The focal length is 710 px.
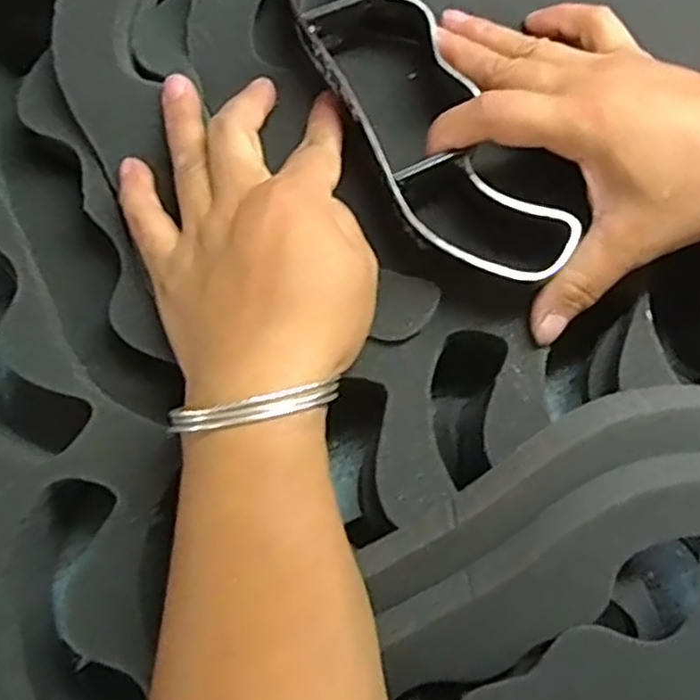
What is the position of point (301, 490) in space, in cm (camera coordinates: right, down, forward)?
(-1.6, 4.8, 25.6)

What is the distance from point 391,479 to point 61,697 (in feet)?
0.57

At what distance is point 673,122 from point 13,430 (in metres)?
0.34

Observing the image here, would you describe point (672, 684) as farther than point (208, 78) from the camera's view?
No

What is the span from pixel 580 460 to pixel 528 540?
3.6cm

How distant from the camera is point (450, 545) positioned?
0.28m

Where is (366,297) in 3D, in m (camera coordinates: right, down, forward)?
(0.007, -0.022, 0.290)

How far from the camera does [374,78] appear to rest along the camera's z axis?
33.9 cm

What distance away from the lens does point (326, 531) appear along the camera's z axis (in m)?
0.26

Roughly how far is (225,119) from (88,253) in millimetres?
118

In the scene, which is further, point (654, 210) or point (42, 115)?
point (42, 115)

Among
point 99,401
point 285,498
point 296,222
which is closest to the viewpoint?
point 285,498

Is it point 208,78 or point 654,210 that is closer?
point 654,210

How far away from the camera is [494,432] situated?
0.30 m

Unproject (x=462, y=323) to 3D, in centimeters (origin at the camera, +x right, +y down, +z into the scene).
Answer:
(5.0, -1.2, 31.2)

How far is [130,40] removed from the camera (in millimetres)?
337

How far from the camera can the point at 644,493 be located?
26.1cm

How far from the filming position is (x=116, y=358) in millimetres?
354

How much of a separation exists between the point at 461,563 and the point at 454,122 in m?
0.17

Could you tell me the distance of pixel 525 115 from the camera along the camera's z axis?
27.2cm

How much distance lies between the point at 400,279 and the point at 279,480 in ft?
0.35

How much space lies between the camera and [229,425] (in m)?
0.25

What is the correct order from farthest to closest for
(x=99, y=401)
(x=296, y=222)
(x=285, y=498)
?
(x=99, y=401) → (x=296, y=222) → (x=285, y=498)
